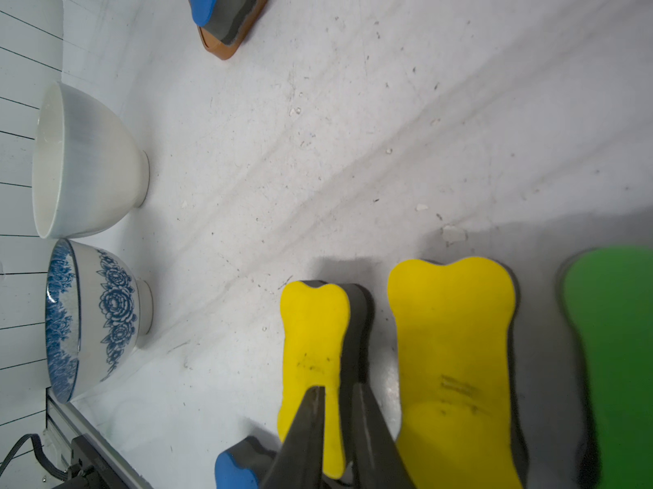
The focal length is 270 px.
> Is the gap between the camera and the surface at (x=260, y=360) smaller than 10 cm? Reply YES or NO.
NO
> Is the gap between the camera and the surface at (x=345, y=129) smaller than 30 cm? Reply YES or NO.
YES
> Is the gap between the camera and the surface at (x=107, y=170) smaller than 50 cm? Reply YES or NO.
YES
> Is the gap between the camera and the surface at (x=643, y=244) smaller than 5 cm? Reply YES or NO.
NO
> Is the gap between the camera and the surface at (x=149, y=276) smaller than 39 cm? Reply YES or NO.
YES
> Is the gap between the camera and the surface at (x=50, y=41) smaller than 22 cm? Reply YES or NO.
NO
